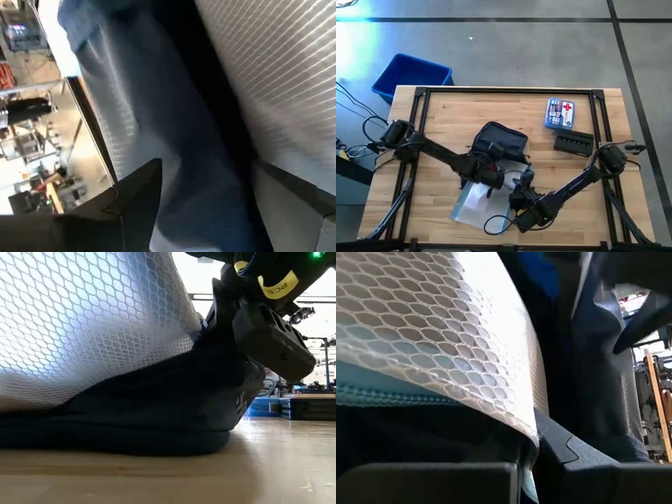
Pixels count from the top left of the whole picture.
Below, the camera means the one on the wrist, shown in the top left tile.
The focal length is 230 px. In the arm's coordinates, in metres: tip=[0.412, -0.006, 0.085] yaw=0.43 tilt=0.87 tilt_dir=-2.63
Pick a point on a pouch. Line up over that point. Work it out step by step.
Pouch: pixel (313, 84)
Spot straight below the gripper: (218, 163)
Gap right in the picture ≈ 0.027 m
Gap up in the picture ≈ 0.039 m
Picture right, in the arm's axes = (cos(yaw), sin(yaw)) = (cos(0.43), sin(0.43)) = (0.909, 0.417)
Picture up, in the arm's axes = (-sin(yaw), cos(yaw)) = (-0.417, 0.909)
Move = gap right · picture right + gap up · picture up = 0.027 · (0.909, 0.417) + 0.039 · (-0.417, 0.909) = (0.008, 0.047) m
New position = tip + move = (0.412, -0.006) + (0.008, 0.047) = (0.420, 0.041) m
Distance to move = √(0.008² + 0.047²) = 0.048 m
Lined up before the move (within 0.02 m)? 0.048 ≥ 0.02, so no
